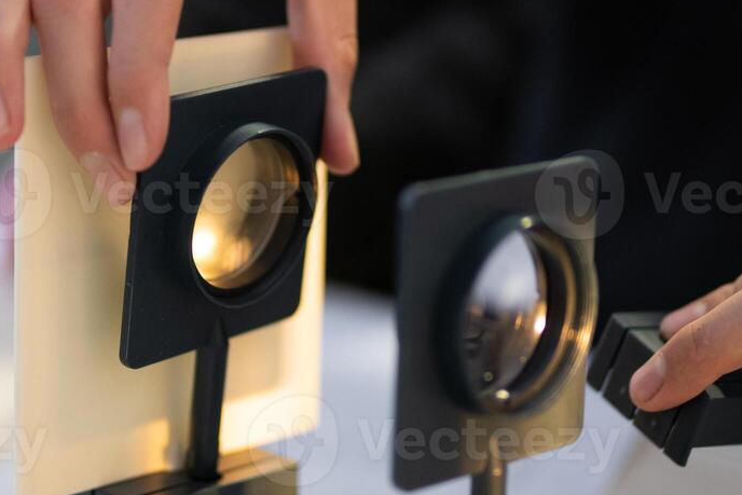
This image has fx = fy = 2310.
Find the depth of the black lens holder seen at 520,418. 56.7 cm.
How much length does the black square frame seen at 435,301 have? 7.3 cm.
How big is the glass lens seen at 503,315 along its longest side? 4.1 cm.
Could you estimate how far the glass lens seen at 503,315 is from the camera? 56.3 cm.
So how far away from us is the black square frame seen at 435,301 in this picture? 53.9 cm.
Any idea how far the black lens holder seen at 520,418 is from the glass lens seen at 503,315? 2.6 cm.
